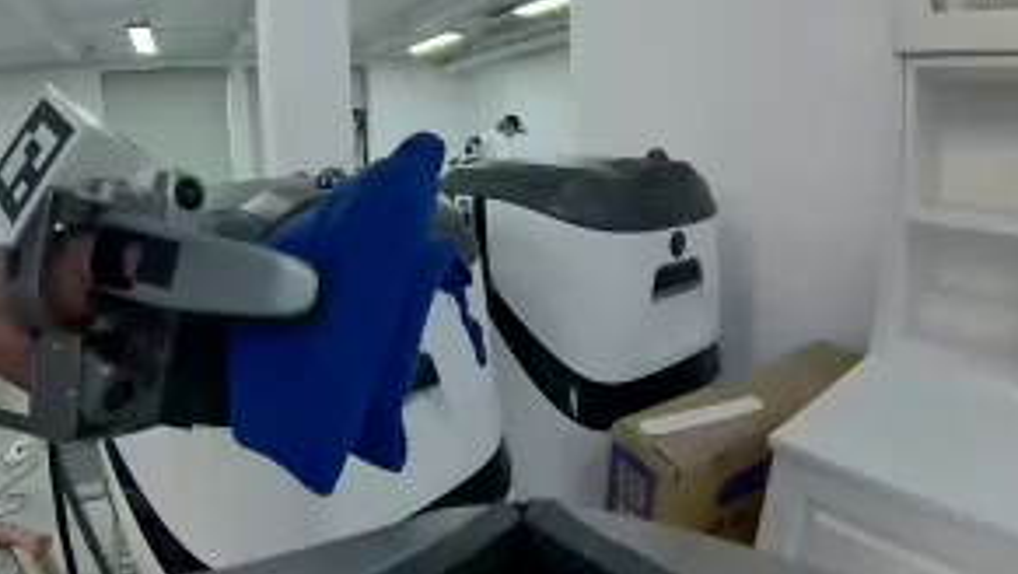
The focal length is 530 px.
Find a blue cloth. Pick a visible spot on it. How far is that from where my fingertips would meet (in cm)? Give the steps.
Where the fingertips would meet: at (499, 505), depth ≈ 10.7 cm
Blue cloth: at (323, 390), depth ≈ 18.7 cm
Forward = object depth - fingertip depth = 18.7 - 10.7 = 8.0 cm
Right of the fingertips ≈ -7.1 cm
Down from the fingertips ≈ -0.3 cm
Distance = √(forward² + right² + down²) = √(8.0² + (-7.1)² + (-0.3)²) = 10.7 cm
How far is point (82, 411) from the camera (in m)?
0.185
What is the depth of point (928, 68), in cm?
69.5
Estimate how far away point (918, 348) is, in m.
0.827
